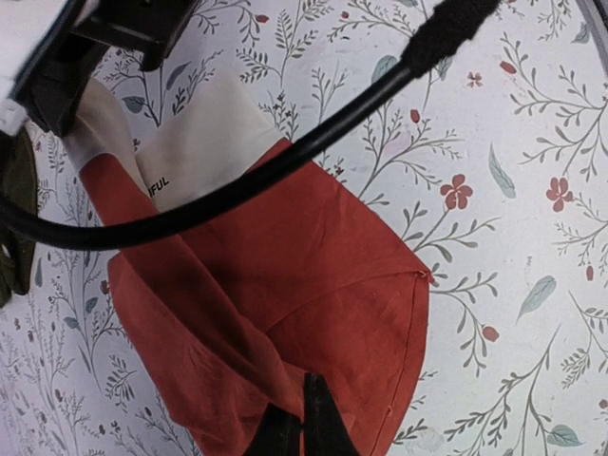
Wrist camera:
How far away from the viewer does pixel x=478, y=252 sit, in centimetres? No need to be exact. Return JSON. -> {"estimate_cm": 15}
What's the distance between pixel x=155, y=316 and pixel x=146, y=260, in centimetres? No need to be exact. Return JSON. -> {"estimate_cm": 8}
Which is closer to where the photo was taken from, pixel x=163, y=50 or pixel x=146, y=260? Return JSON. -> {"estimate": "pixel x=163, y=50"}
